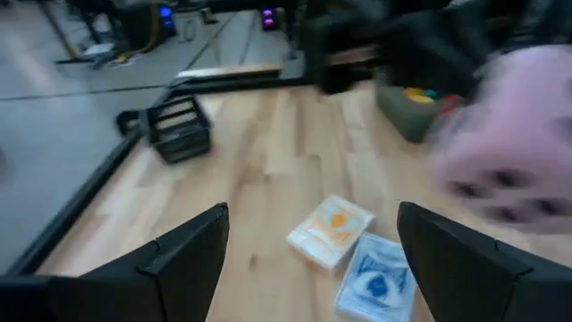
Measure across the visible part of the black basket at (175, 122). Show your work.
Real size ≈ 11.0 cm
Edge pixels: (148, 140), (208, 120)
Size in the image = sqrt((208 - 148)^2 + (140 - 120)^2) = 63 px
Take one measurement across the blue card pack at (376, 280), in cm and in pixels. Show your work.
Real size ≈ 6.5 cm
Edge pixels: (347, 271), (414, 293)
Size in the image = sqrt((414 - 347)^2 + (293 - 271)^2) = 71 px
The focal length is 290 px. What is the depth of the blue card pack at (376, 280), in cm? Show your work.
Distance = focal length * real size / size in the image = 290 * 6.5 / 71 = 26.5 cm
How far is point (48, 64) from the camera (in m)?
4.07
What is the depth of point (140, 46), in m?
4.17
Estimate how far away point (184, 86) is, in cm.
73.8
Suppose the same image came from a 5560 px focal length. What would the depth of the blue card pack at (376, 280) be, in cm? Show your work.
Distance = focal length * real size / size in the image = 5560 * 6.5 / 71 = 509.0 cm
